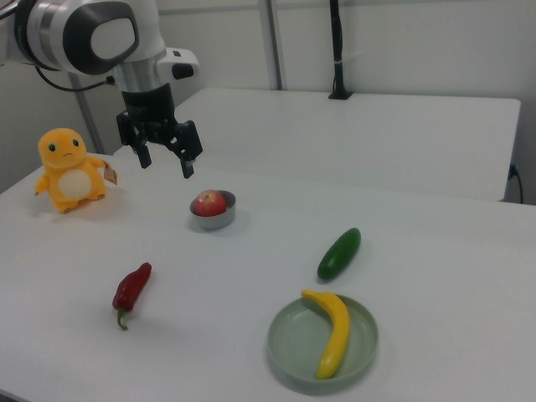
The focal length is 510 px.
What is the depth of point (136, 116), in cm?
79.3
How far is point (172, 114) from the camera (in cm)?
81.5
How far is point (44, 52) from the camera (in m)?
0.656
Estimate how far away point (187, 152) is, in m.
0.825
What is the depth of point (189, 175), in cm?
86.5
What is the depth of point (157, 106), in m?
0.785
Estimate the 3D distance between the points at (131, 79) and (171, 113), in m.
0.088
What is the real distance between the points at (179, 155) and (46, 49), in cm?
26.2
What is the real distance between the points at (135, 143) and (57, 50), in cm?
25.4
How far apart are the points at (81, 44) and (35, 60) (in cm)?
9.8
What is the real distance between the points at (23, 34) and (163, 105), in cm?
21.4
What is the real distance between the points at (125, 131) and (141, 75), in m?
0.152
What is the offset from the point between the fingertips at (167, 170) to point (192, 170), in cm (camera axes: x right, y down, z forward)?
4.7, 0.2, -2.9
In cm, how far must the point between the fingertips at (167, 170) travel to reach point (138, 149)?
6.1
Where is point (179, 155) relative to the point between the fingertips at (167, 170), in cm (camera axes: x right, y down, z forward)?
3.1, -2.1, -5.7
